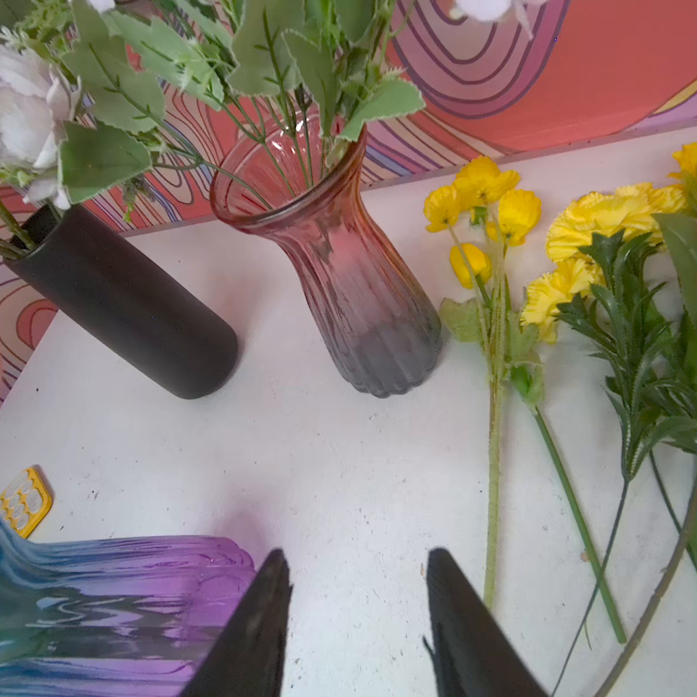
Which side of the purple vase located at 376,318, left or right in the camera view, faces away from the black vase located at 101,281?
right
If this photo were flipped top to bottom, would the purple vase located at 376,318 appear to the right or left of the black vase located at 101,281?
right
